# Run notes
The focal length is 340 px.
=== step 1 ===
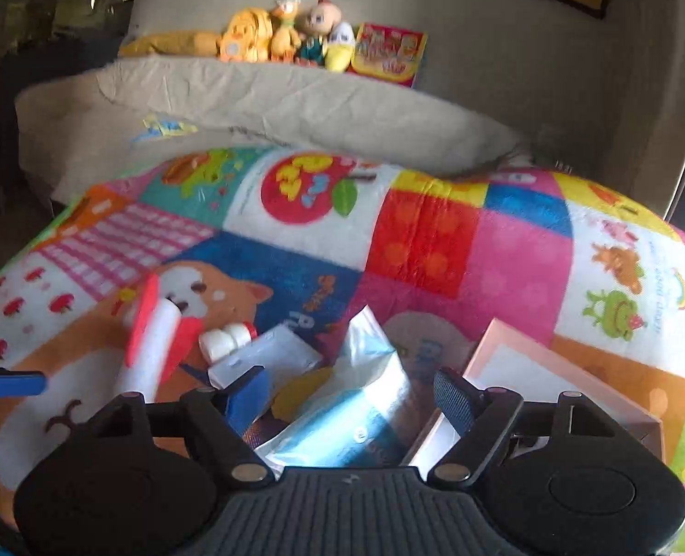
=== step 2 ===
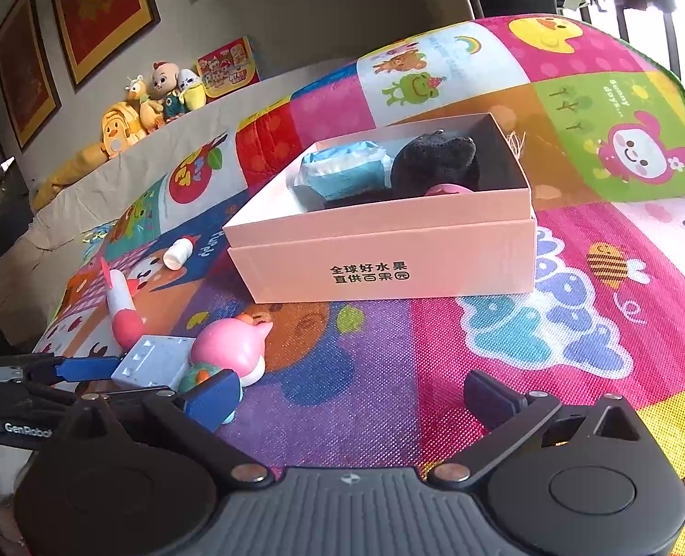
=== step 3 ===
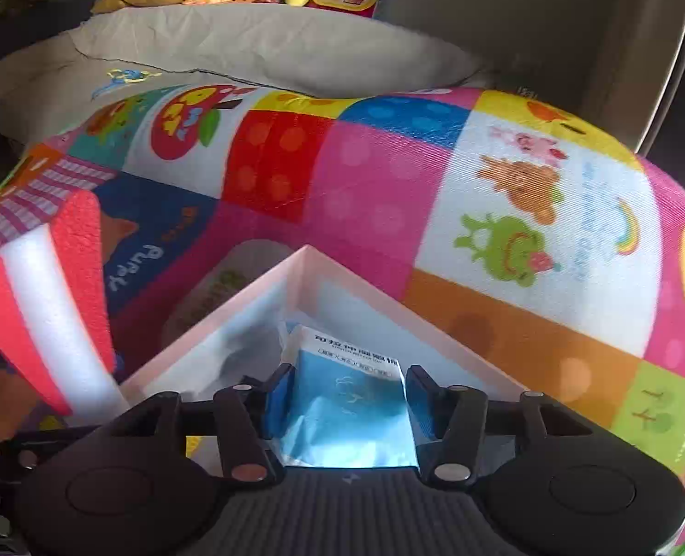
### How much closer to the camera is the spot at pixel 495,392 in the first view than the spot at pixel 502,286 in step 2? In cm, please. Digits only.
9.7

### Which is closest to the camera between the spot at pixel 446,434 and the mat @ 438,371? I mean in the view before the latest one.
spot at pixel 446,434

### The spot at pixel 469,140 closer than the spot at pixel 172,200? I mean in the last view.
Yes.

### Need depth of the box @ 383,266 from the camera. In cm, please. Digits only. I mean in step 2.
20.5

